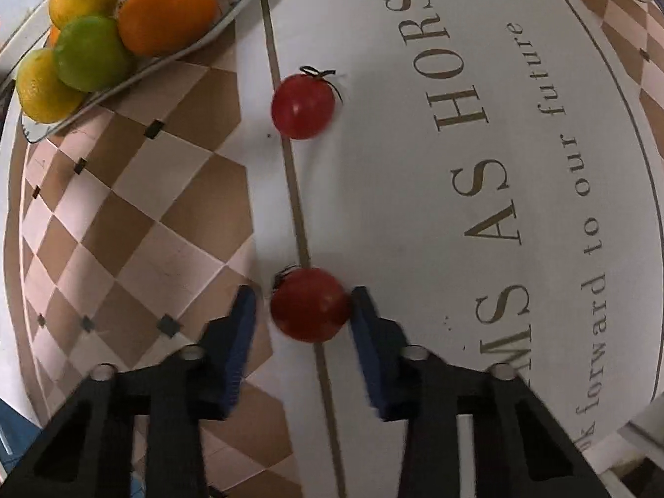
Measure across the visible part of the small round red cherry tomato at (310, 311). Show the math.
Actual span ≈ 3.0 cm
Edge pixels: (310, 268), (310, 342)
Span in the image = 342 - 268 = 74 px
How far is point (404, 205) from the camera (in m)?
0.132
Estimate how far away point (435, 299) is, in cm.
12.3
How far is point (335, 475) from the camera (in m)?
0.119
